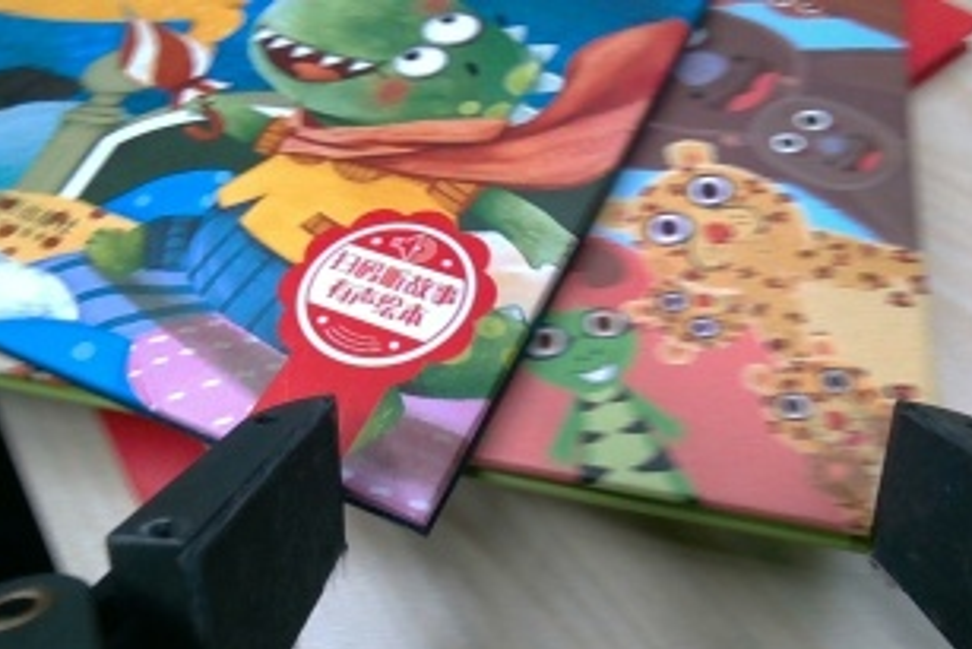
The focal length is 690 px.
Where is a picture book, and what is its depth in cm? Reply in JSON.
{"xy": [726, 359], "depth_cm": 11.6}
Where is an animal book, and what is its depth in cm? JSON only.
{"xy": [235, 204], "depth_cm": 12.5}
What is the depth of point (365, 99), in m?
0.145
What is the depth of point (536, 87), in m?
0.150
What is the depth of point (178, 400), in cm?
10.0
